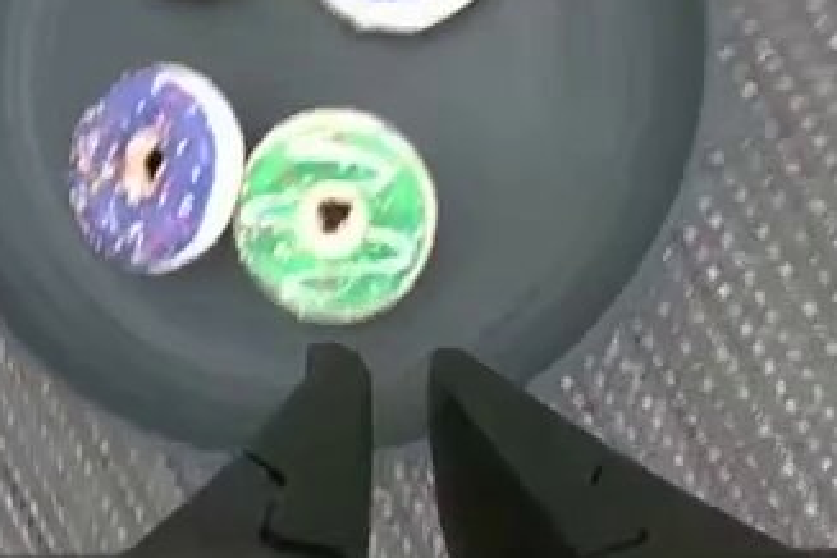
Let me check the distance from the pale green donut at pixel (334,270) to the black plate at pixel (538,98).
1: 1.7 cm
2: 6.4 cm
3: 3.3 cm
2

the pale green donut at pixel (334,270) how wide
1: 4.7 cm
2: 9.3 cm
1

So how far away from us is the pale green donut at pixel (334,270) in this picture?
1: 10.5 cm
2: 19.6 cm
2

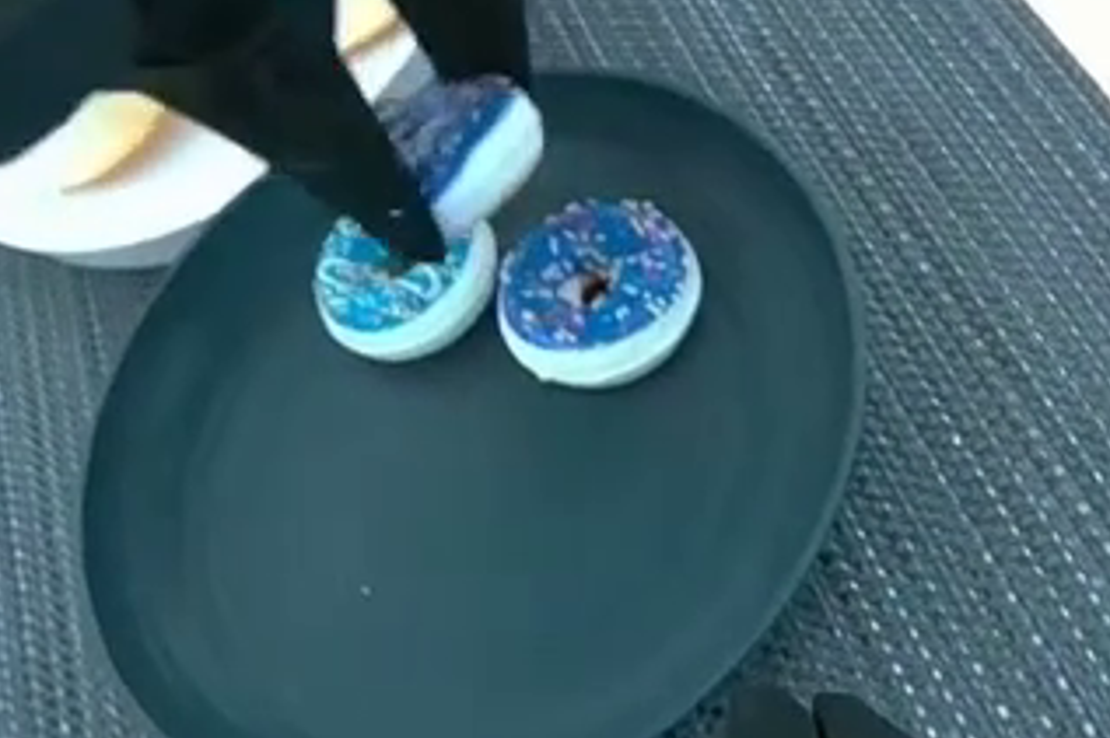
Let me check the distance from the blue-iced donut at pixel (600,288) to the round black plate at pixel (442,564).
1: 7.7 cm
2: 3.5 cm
1

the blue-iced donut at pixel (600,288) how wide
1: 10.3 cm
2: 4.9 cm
2

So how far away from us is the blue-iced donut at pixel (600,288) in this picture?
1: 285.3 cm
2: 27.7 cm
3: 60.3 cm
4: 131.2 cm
2

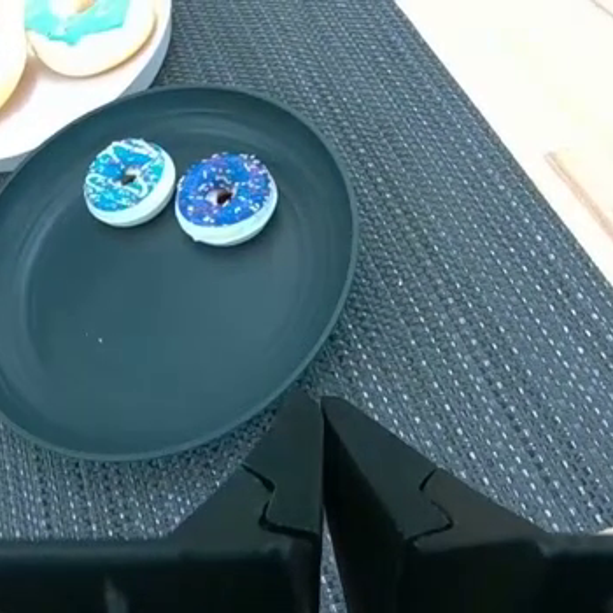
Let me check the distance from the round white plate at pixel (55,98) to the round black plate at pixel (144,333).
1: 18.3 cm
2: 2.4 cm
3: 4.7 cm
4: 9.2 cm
1

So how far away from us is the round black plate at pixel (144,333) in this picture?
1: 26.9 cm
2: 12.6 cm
1

